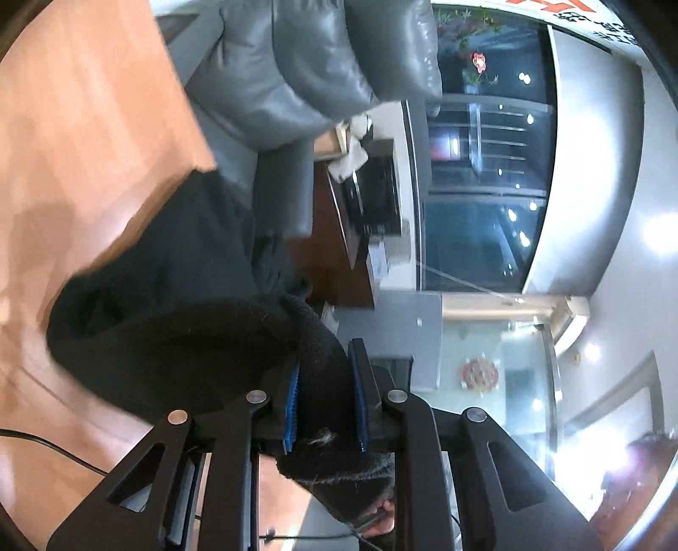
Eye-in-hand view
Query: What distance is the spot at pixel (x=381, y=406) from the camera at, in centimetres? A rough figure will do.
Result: 7 centimetres
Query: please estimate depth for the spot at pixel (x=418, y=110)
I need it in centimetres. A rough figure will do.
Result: 124 centimetres
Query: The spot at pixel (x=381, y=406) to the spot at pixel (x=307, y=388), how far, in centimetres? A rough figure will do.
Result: 3 centimetres
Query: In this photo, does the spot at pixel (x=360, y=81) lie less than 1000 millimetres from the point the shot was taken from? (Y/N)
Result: Y
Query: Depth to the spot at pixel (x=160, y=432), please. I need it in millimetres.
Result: 54 millimetres
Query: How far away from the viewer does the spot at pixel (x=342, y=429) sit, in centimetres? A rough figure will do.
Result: 8 centimetres
